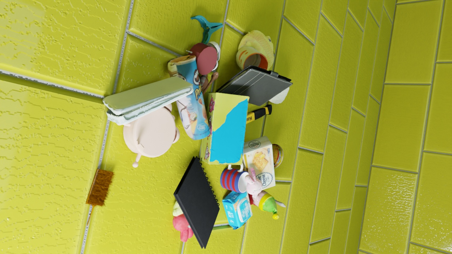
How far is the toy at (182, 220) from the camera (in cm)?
95.7
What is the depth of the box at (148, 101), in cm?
77.1
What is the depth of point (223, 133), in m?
0.965
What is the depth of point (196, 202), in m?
0.972
